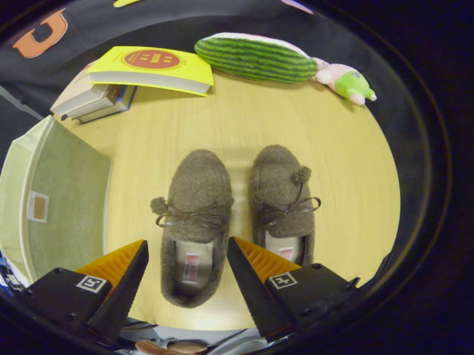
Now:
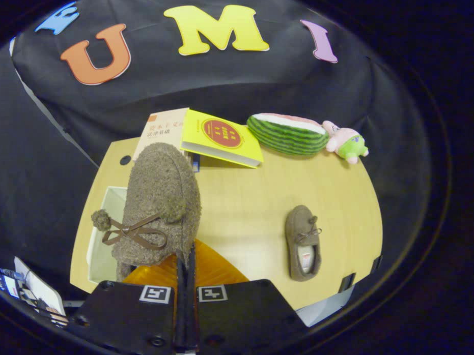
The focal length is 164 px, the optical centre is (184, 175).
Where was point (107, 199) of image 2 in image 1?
[14, 155]
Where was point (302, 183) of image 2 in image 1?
[281, 117]
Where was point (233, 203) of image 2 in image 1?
[162, 144]
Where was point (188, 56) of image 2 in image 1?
[124, 6]
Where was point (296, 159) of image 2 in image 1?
[270, 87]
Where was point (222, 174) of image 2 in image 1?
[155, 107]
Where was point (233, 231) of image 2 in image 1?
[156, 188]
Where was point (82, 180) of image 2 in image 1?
hidden
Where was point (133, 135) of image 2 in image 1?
hidden
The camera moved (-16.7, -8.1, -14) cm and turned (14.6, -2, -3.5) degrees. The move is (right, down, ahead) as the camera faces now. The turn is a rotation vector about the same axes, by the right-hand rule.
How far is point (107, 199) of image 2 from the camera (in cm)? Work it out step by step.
In image 1: (14, 155)
Lens distortion: too large to triangulate
Depth ≈ 34.6 cm
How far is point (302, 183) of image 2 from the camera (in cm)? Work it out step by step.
In image 1: (281, 117)
Lens distortion: too large to triangulate
Depth ≈ 42.5 cm
